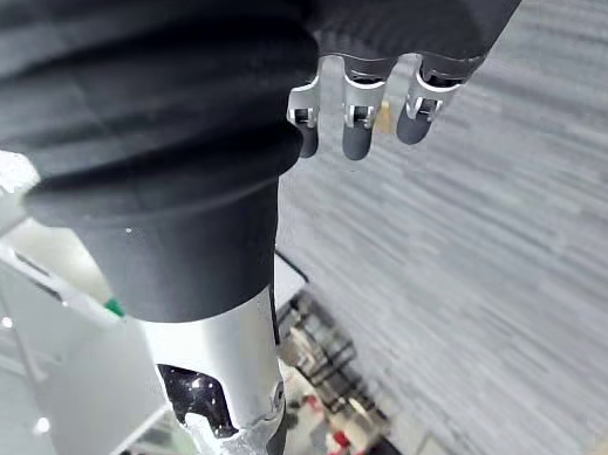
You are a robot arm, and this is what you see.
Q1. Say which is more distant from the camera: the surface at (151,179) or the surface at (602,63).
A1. the surface at (602,63)

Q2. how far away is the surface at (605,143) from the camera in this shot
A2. approximately 70 cm

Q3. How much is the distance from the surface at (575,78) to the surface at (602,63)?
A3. approximately 5 cm

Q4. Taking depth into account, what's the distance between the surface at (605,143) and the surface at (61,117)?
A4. approximately 91 cm

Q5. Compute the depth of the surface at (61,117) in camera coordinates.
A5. approximately 4 cm

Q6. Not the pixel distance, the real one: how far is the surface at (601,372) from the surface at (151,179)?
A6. approximately 135 cm

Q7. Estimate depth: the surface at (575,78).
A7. approximately 67 cm

